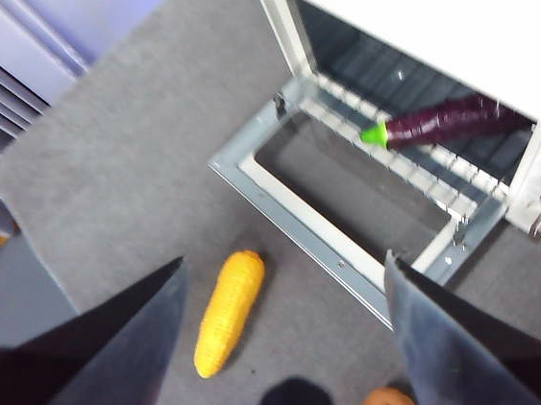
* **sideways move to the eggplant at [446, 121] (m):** right 0.140
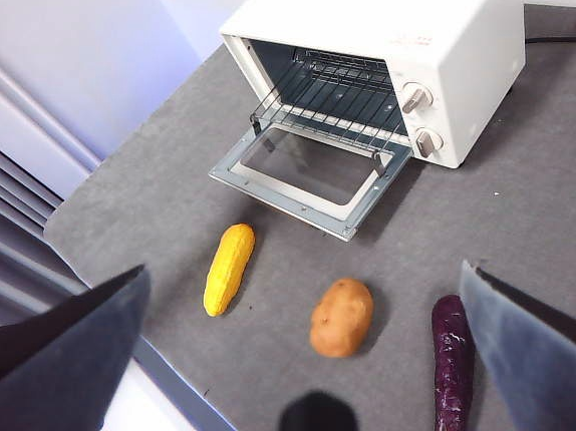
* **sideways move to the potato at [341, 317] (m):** right 0.033
